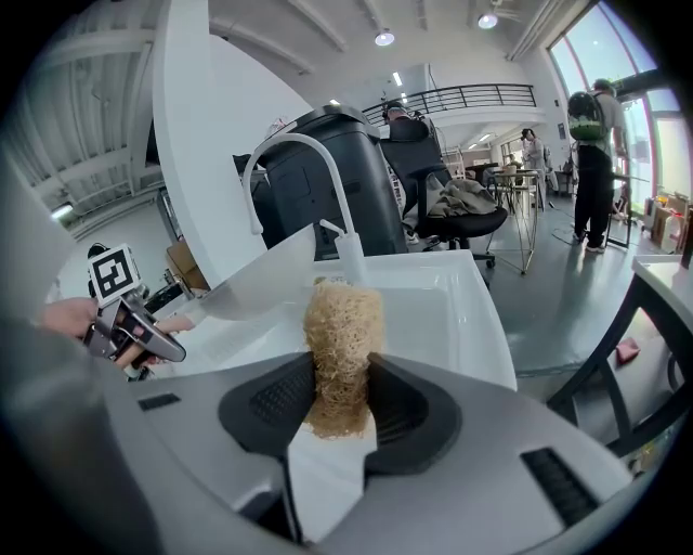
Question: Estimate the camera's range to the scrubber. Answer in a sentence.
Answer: It's about 3.7 inches away.

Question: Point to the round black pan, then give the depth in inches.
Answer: I don't see a round black pan.

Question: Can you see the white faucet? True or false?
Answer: True.

